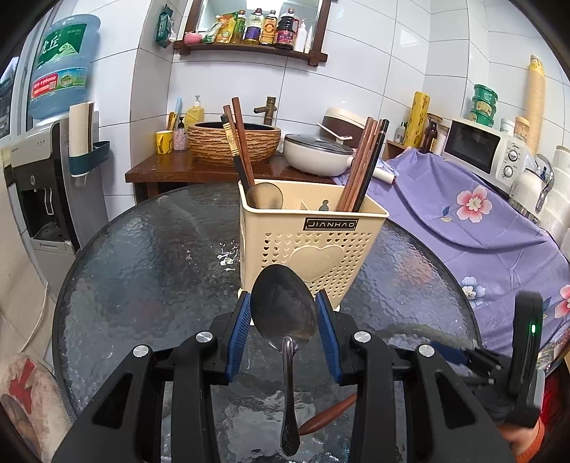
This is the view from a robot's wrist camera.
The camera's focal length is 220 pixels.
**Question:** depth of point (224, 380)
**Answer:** I'd estimate 6.5 cm.

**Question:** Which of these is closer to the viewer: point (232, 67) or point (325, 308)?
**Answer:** The closer one is point (325, 308).

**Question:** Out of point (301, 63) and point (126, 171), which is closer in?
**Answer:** It's point (126, 171).

